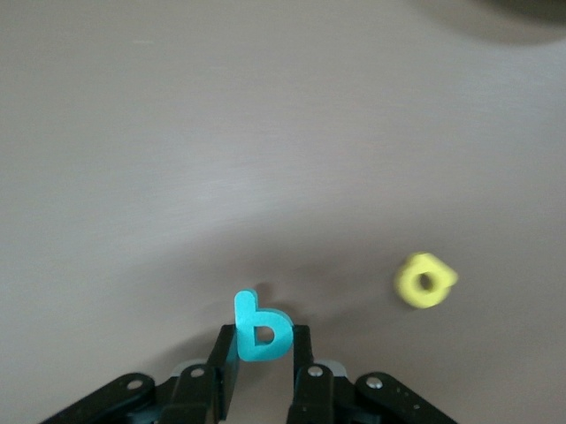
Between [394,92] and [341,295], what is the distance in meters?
0.12

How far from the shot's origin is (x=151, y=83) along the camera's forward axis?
7.15 inches

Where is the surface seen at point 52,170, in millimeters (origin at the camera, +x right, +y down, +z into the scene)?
(-122, -23, 177)

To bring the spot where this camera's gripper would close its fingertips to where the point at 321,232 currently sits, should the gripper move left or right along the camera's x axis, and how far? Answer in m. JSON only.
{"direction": "right", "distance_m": 0.030}

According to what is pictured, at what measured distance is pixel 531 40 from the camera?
0.648ft

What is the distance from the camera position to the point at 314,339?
0.18 m

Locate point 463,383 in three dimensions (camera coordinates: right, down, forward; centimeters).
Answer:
(9.8, 9.3, 18.7)

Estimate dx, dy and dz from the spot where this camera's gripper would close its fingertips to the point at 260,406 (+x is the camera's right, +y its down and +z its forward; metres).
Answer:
(-0.003, 0.038, 0.015)

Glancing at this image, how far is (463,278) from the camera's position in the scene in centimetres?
19.0

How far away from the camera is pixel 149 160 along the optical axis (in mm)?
180

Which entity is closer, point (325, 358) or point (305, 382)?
point (305, 382)

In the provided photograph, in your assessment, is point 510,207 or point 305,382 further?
point 510,207

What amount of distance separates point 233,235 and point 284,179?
4.0 centimetres

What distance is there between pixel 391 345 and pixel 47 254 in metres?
0.19

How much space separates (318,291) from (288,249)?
0.03 meters

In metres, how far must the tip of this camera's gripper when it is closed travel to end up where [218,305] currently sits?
0.03

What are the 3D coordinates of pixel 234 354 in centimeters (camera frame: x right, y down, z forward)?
(-2.3, 6.2, 15.3)

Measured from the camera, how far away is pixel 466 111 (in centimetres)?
19.3

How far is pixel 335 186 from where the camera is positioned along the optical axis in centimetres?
18.6

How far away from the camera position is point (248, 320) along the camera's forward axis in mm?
153

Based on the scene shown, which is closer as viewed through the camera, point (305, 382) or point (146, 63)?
point (305, 382)

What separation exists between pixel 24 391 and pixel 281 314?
5.46 inches

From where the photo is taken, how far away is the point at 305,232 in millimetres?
184

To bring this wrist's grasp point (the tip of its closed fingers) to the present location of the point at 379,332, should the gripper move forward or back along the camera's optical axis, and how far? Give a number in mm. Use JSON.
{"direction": "forward", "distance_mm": 21}

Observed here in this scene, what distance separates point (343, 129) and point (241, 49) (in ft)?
0.23
